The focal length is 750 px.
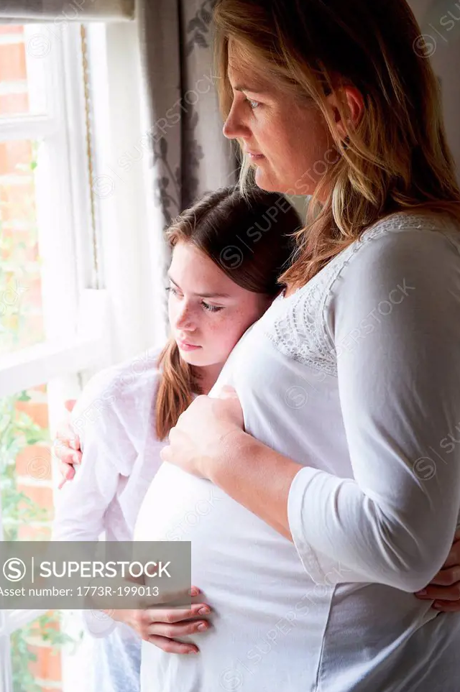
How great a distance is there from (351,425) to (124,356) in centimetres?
108

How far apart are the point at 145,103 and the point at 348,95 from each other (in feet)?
2.49

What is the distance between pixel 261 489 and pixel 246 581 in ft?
0.63

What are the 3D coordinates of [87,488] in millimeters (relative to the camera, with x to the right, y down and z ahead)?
(-271, 271, 1417)

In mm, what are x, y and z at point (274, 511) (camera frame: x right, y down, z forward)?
(55, 206, 931)

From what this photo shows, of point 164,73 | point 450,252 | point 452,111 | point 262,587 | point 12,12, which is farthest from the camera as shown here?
point 452,111

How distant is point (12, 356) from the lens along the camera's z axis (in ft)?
5.46

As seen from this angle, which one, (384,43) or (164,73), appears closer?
(384,43)

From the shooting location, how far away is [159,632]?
1140 millimetres

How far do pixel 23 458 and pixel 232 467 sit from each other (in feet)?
3.00

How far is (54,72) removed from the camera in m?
1.69

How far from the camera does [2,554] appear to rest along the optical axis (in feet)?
5.29

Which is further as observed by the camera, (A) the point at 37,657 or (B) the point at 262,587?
(A) the point at 37,657

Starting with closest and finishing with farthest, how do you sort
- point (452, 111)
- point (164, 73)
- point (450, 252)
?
1. point (450, 252)
2. point (164, 73)
3. point (452, 111)

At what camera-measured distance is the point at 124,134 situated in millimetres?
1695

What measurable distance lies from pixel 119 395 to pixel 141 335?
412 millimetres

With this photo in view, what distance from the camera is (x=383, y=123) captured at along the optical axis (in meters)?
0.92

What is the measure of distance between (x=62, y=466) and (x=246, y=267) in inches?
20.9

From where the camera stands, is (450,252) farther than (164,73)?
No

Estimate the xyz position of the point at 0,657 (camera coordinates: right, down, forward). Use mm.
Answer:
(-503, 684, 1634)

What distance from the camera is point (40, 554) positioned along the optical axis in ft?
5.65

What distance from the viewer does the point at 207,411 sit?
3.59 ft

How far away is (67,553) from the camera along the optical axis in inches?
59.8
